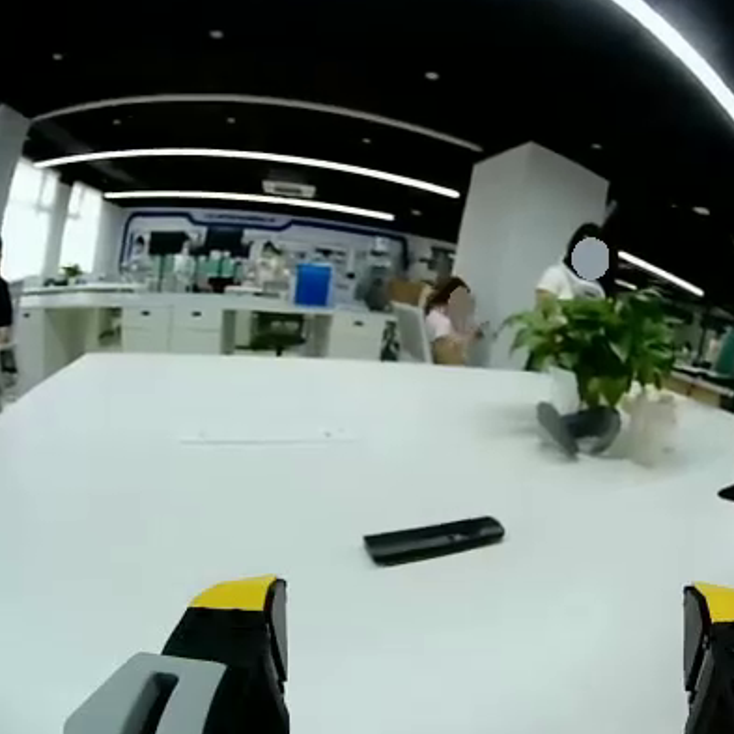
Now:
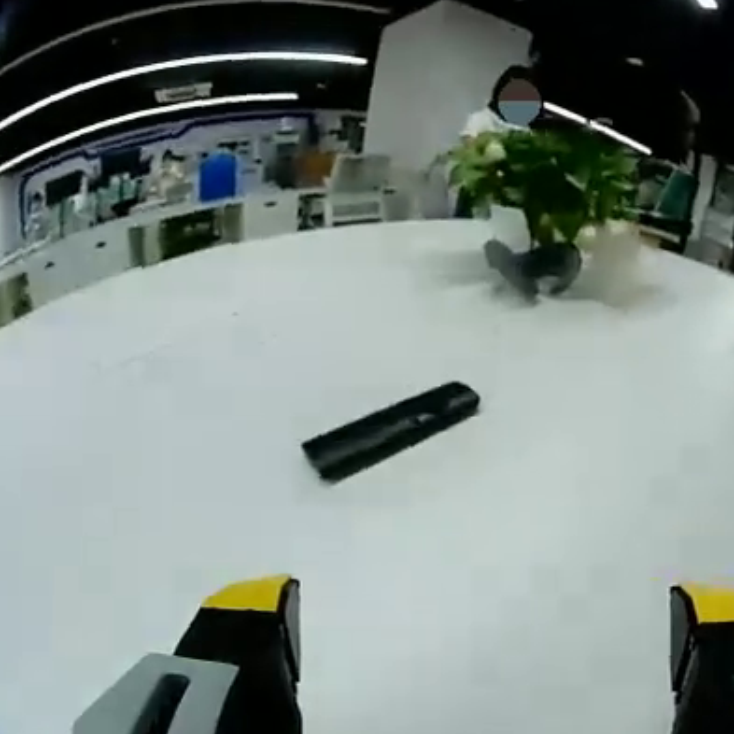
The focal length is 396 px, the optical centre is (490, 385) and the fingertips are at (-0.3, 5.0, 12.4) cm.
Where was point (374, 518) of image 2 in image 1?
[407, 605]
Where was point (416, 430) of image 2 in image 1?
[451, 545]
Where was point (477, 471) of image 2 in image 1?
[492, 583]
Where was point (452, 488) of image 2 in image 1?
[470, 591]
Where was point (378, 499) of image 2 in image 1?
[413, 592]
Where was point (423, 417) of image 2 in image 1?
[457, 537]
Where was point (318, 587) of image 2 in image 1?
[349, 650]
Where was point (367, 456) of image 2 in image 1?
[410, 555]
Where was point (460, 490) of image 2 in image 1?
[475, 593]
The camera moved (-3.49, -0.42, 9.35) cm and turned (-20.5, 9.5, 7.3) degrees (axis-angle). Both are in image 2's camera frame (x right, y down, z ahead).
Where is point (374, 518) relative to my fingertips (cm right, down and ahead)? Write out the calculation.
Match in image 1: (407, 605)
Lens distortion: too large to triangulate
Estimated depth ≈ 23.1 cm
Right of the camera ≈ -7.3 cm
Down from the camera ≈ 8.3 cm
From the fingertips = (right, down, depth) − fingertips = (-7.3, 8.3, 23.1) − (-0.3, 5.0, 12.4) = (-7.0, 3.3, 10.7) cm
Is that point where the fingertips would close? no
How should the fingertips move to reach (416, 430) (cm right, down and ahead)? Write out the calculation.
Match in image 1: (451, 545)
Lens distortion: too large to triangulate
Estimated depth ≈ 29.7 cm
Right of the camera = (x − centre x) × depth / focal length = (416 − 490) × 29.7 / 396 = -5.5 cm
Down from the camera = (y − centre y) × depth / focal length = (430 − 385) × 29.7 / 396 = 3.4 cm
From the fingertips = (right, down, depth) − fingertips = (-5.5, 3.4, 29.7) − (-0.3, 5.0, 12.4) = (-5.2, -1.6, 17.3) cm
Is that point where the fingertips would close? no
